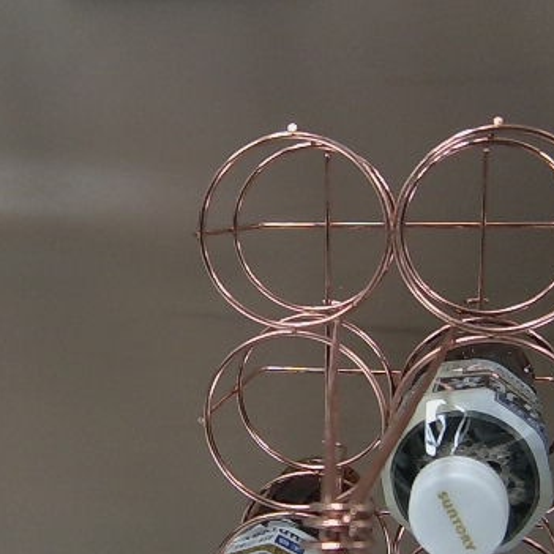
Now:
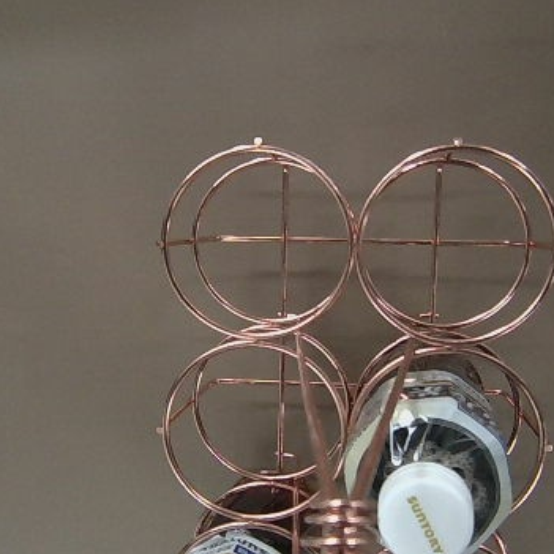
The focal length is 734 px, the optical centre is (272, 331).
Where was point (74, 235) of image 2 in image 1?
out of view
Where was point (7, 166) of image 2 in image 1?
out of view
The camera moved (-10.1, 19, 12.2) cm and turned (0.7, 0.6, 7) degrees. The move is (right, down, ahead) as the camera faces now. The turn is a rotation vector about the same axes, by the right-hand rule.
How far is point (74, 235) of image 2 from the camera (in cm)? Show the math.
Same point in image 1: out of view, so can't triangulate
Depth by eye ≈ 49.0 cm
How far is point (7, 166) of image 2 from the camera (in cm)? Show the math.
Same point in image 1: out of view, so can't triangulate
Depth by eye ≈ 49.0 cm
